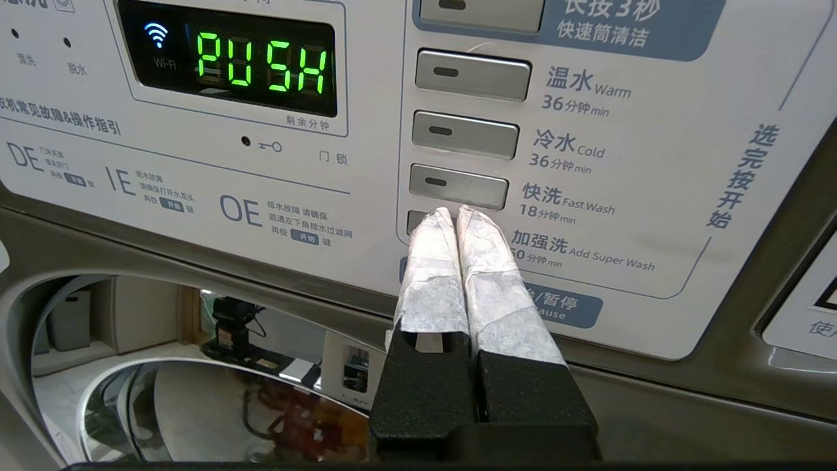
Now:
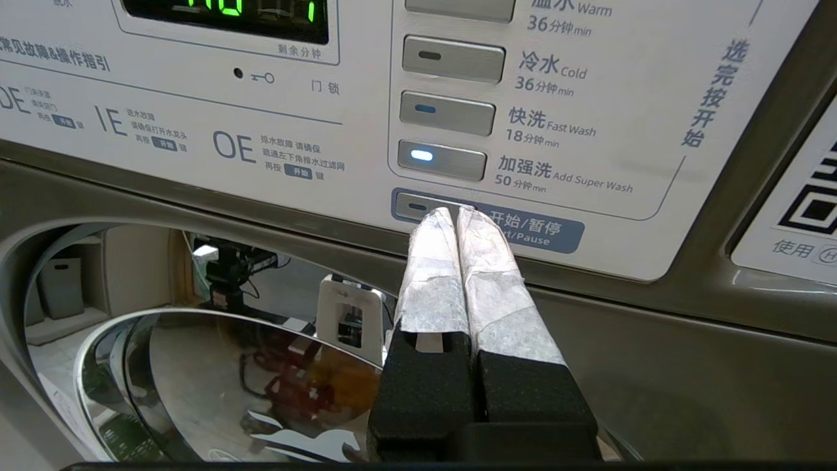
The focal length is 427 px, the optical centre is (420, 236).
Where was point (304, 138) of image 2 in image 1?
[311, 205]
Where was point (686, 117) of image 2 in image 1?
[712, 198]
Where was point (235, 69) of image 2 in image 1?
[243, 137]
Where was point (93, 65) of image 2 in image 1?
[105, 129]
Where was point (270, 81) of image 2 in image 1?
[277, 150]
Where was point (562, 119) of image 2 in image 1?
[578, 196]
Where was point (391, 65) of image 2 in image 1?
[400, 139]
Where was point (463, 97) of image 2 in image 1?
[475, 172]
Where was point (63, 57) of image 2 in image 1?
[76, 120]
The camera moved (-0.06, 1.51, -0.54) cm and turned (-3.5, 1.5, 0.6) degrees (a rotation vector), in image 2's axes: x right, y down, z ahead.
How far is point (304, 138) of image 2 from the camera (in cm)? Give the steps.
Match in image 1: (311, 205)
Lens distortion: small
Without the rotation = (311, 205) rotated by (3.5, -1.5, -0.6) degrees = (298, 180)
Disparity in y = 180 − 138 = 42 px
Pixels from centre = 180 − 236 = -56 px
Depth = (focal length × move down − pixels from centre × move ahead) ÷ disparity = (427 × 1.51 − (-56) × (-0.54)) ÷ 42 = (644.77 − 30.24) ÷ 42 = 614.53 ÷ 42 = 14.6 cm
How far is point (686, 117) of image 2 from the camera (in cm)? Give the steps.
Match in image 1: (712, 198)
Lens distortion: small
Without the rotation = (712, 198) rotated by (3.5, -1.5, -0.6) degrees = (697, 169)
Disparity in y = 169 − 117 = 52 px
Pixels from centre = 169 − 236 = -67 px
Depth = (focal length × move down − pixels from centre × move ahead) ÷ disparity = (427 × 1.51 − (-67) × (-0.54)) ÷ 52 = (644.77 − 36.18) ÷ 52 = 608.59 ÷ 52 = 11.7 cm
